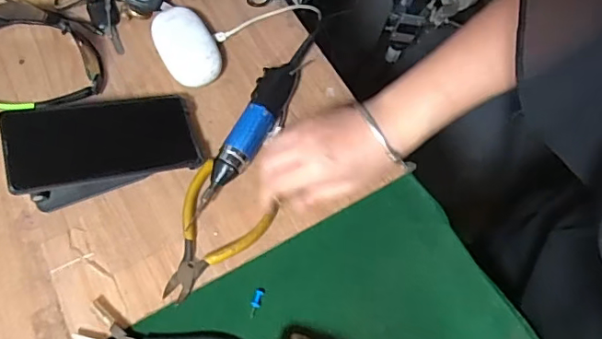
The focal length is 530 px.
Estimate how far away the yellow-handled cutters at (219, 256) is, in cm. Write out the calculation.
Edge pixels: (214, 158), (163, 300)
Actual span: about 13.5 cm
Span in pixels = sqrt((214 - 163)^2 + (300 - 158)^2) = 151 px
Distance = focal length * actual span / span in pixels = 530 * 13.5 / 151 = 47.4 cm
